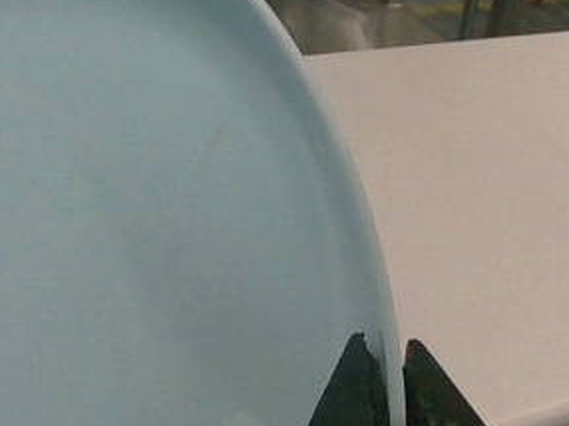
I'd like the distance from the camera to point <237, 253>. Measure in cm. Format: JSON
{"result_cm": 12}
please estimate depth for point <333, 241>
Measure in cm. Format: JSON
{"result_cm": 10}
Can you tell how far point <60, 18> is from the camera? Measure in cm. Format: JSON
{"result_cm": 13}
Camera-to-point <94, 118> range? Measure in cm. Format: JSON
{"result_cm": 13}
How far off is point <0, 275> from whoever took this picture? Measure in cm. Format: JSON
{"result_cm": 14}
Does point <12, 78> appear closer to the camera than point <530, 283> in this picture? Format: JSON
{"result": true}
Tell me the distance between point <12, 78> and point <0, 275>. Measure in cm. Format: JSON
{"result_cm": 3}
